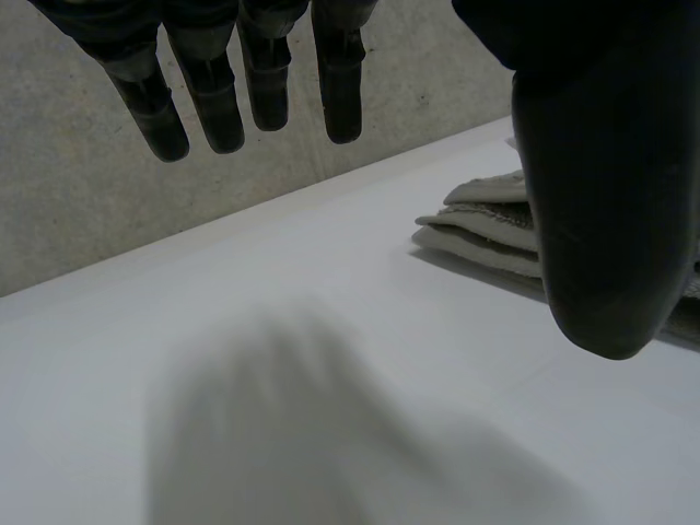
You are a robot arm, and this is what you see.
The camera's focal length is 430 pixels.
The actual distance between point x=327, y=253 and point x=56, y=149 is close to 37 centimetres.
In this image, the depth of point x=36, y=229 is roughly 53 centimetres.
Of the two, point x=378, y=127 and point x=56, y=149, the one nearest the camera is point x=56, y=149.
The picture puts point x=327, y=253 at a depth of 43 centimetres.
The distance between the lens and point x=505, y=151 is 62 centimetres.
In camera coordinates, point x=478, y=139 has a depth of 70 centimetres.
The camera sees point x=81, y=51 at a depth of 51 centimetres.
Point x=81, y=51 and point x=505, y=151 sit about 56 centimetres from each other.
